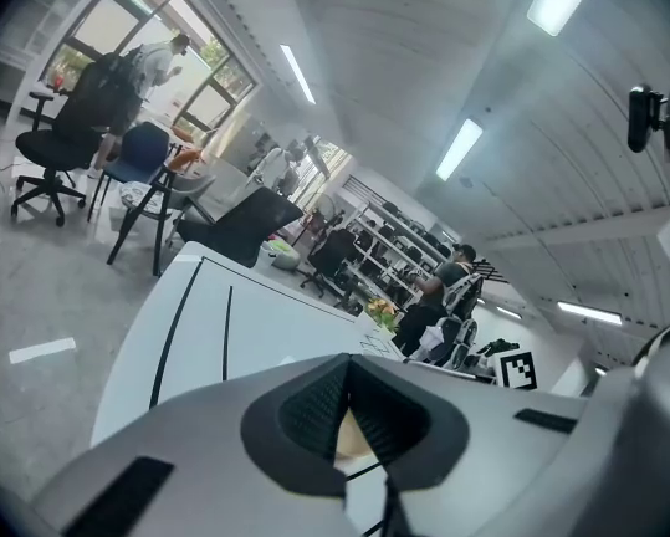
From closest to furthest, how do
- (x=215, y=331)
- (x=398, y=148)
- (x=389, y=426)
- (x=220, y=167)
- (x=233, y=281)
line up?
(x=389, y=426) → (x=215, y=331) → (x=233, y=281) → (x=220, y=167) → (x=398, y=148)

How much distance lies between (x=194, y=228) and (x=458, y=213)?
4.083 m

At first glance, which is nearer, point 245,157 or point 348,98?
point 348,98

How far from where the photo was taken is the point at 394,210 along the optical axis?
3.349 m

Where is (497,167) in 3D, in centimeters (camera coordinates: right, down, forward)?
(195.8, -123.5, 164.7)

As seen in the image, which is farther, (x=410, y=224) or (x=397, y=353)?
(x=410, y=224)

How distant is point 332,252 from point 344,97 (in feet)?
8.324

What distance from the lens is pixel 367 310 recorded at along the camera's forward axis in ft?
2.071

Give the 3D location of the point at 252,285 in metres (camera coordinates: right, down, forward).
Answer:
(-0.200, 0.041, 0.441)

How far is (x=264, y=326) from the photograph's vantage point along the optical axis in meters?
0.350

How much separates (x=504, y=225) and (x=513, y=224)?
0.761 feet

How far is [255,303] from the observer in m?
0.389

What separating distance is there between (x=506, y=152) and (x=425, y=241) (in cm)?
202.4

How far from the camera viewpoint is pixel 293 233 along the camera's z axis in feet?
13.633

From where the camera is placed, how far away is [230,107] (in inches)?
115.95

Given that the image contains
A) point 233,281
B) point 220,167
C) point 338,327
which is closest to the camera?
point 233,281

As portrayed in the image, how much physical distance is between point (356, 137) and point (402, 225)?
2.123 metres

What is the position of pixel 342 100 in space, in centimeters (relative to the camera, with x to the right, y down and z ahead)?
(8.8, -276.9, 246.3)

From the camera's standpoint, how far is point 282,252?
2.632m

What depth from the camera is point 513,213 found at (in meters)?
2.013

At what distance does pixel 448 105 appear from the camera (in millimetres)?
1435

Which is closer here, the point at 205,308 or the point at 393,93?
the point at 205,308

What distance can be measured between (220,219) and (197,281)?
0.762 m
